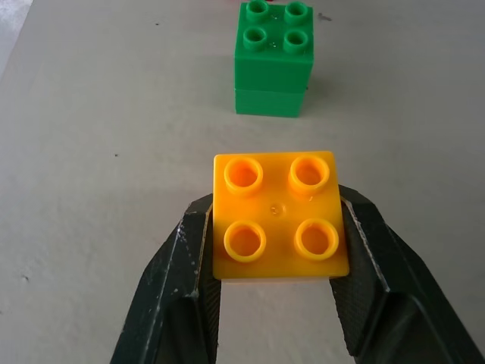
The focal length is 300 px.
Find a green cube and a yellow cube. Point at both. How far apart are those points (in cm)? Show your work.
Green cube: pixel (273, 59), depth ≈ 11.2 cm
Yellow cube: pixel (279, 215), depth ≈ 7.8 cm
Offset across the image ≈ 5.5 cm
Depth offset = 11.2 − 7.8 = 3.4 cm
Total distance = √(offset across the image² + depth offset²) = √(5.5² + 3.4²) = 6.5 cm
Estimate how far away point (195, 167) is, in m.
0.136
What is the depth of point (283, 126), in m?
0.143
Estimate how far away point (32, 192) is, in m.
0.132
